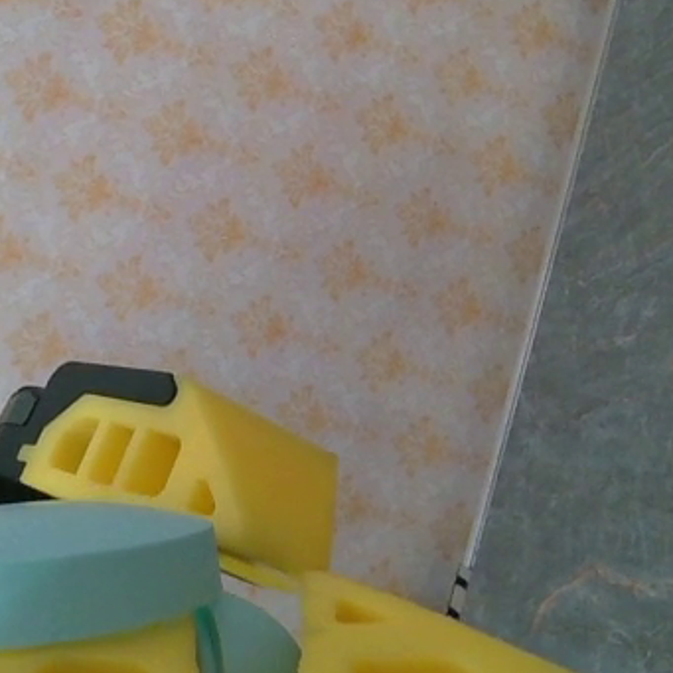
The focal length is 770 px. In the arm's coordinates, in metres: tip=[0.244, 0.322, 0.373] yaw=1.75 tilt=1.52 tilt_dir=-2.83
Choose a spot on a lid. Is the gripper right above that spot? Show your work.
Lid: pixel (38, 573)
Spot straight below the gripper: (255, 609)
Offset right in the image ≈ 0.013 m (as if seen from straight overhead; perspective puts the point's pixel left of the landing spot)
Offset up in the image ≈ -0.012 m (as if seen from straight overhead; perspective puts the point's pixel above the landing spot)
Image right, in the arm's axes = (cos(yaw), sin(yaw)) = (cos(1.75), sin(1.75)) = (-0.178, 0.984)
Image up, in the arm's axes = (-sin(yaw), cos(yaw)) = (-0.984, -0.178)
Move = offset right × image right + offset up × image up = 0.013 × (-0.178, 0.984) + (-0.012) × (-0.984, -0.178) = (0.009, 0.015) m
New position = tip + move = (0.244, 0.322) + (0.009, 0.015) = (0.253, 0.337) m
Distance to move = √(0.009² + 0.015²) = 0.017 m
Lined up (within 0.02 m)? 0.017 < 0.02, so yes
